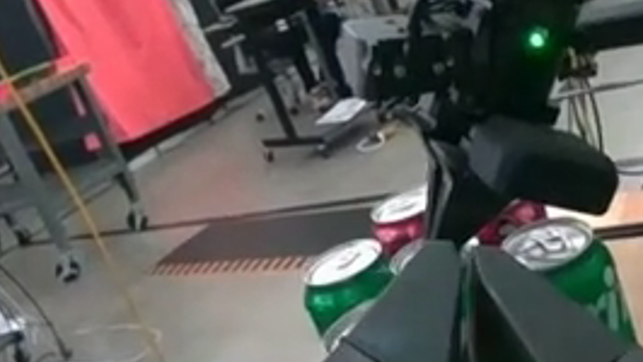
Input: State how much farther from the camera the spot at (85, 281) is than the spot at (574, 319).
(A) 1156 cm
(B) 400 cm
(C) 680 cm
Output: B
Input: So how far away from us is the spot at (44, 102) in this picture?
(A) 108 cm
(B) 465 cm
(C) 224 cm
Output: B
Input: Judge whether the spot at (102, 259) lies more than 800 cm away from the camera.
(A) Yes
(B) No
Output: B
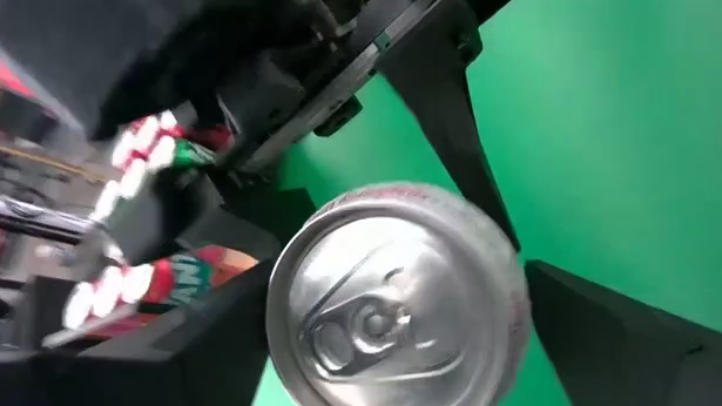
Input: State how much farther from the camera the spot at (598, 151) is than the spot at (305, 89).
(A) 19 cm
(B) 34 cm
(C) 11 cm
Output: A
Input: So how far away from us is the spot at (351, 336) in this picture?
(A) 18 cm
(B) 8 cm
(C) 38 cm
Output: B
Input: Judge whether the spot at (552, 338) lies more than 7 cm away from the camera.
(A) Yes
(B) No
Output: A
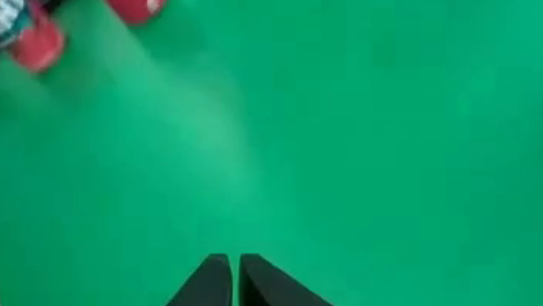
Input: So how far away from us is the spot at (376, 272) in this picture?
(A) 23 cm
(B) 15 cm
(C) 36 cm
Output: C
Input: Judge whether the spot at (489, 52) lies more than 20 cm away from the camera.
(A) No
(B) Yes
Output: B
